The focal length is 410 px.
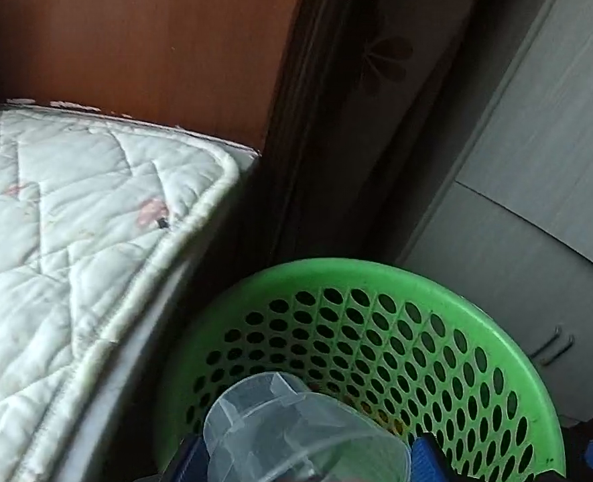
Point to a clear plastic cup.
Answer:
(302, 478)

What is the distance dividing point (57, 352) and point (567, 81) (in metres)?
0.537

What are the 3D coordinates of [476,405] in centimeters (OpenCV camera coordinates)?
(15.2, 13.1, 30.1)

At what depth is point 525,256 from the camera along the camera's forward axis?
558mm

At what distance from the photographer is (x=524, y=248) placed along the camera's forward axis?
55.1 cm

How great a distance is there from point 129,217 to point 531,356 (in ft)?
2.481

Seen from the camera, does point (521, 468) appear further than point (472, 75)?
No

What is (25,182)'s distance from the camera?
0.235 m

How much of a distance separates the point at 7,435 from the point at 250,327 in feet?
0.641

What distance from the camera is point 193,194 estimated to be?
0.248m

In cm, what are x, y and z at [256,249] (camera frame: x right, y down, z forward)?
(-3.8, 0.7, 39.4)

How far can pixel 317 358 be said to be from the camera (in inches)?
14.47

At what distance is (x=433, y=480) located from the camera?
0.288 feet

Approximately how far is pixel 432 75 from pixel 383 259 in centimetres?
31.4

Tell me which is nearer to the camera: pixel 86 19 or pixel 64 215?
pixel 64 215

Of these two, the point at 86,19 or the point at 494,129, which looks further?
the point at 494,129

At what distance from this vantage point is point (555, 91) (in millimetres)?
399

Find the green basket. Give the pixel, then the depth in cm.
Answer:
[530, 391], 25.3 cm

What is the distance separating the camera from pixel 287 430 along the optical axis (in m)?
0.113
